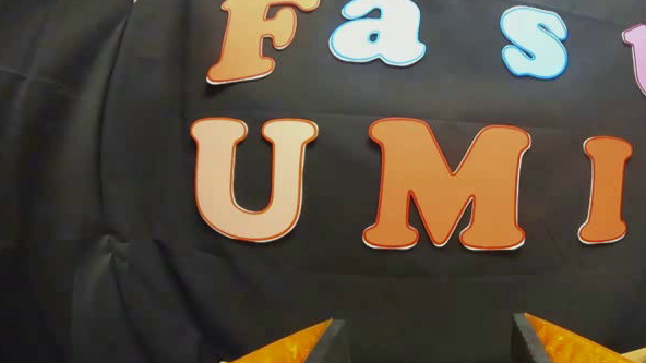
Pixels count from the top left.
The camera depth at the point at 201,241 is 0.803 meters.
The estimated distance from the point at 201,241 to the point at 182,251 is 0.068 meters.
The point at 252,259 lies at roughly 0.775 meters from the camera.
The point at 182,251 appears at a camera distance of 0.813 meters.
The point at 252,259 and the point at 217,290 sit about 0.144 meters from each other.
The point at 140,134 sits 0.795 meters from the camera.
Measured from the camera, the point at 217,290 is 0.798 meters away.
